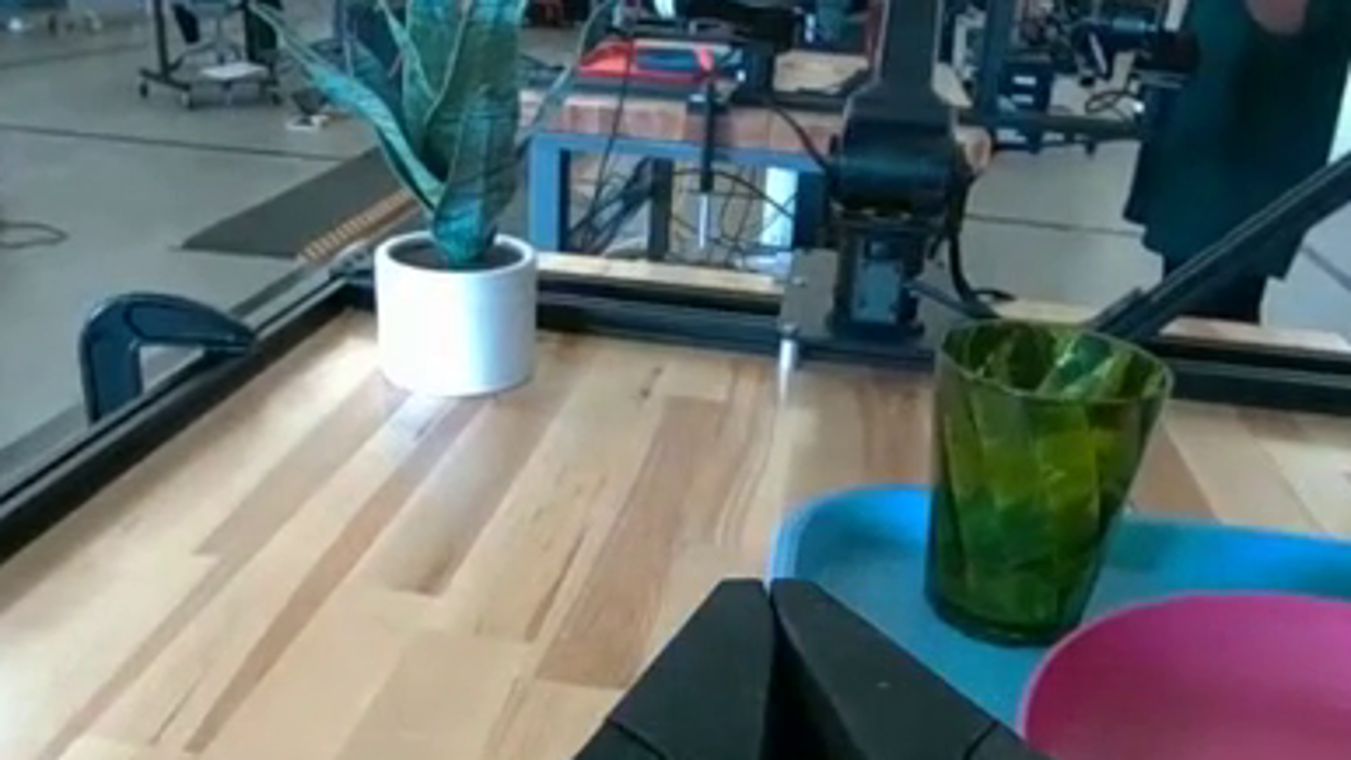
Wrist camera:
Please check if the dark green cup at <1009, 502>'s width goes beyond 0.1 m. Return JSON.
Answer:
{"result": false}
